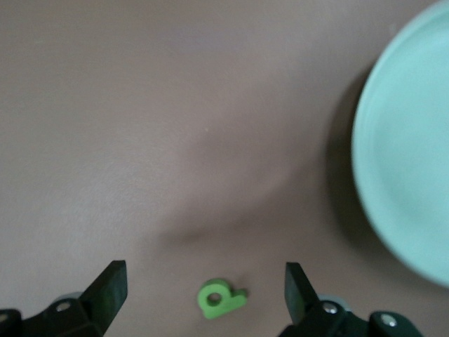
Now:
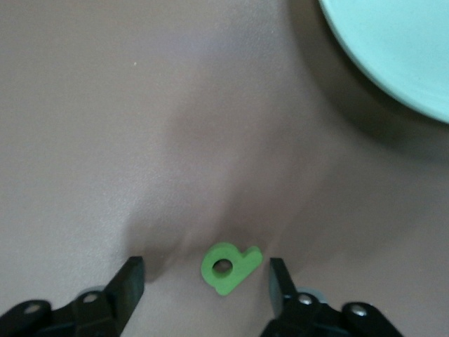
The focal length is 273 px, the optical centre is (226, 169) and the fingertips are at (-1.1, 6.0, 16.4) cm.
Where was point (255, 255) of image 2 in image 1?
[241, 298]
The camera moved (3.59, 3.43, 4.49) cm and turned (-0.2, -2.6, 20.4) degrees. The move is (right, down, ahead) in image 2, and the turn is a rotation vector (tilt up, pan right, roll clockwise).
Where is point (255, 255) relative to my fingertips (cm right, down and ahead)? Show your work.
Same point in image 1: (241, 298)
Lens distortion: small
Corrected for the turn = (241, 298) rotated by (0.2, 2.6, -20.4) degrees = (297, 282)
Parallax in x = 297 − 255 = 42 px
Pixels from centre = 297 − 226 = 71 px
Depth = (focal length × move right − pixels from centre × move ahead) / parallax = (273 × 3.59 − 71 × 4.49) / 42 = (980.07 − 318.79) / 42 = 661.28 / 42 = 15.7 cm
Right of the camera = (x − centre x) × depth / focal length = (255 − 226) × 15.7 / 273 = 1.7 cm
Down from the camera = (y − centre y) × depth / focal length = (255 − 169) × 15.7 / 273 = 4.9 cm
Offset = (right, down, depth) − fingertips = (1.7, 4.9, 15.7) − (-1.1, 6.0, 16.4) = (2.8, -1.1, -0.7) cm
Is that point where the fingertips would close? maybe
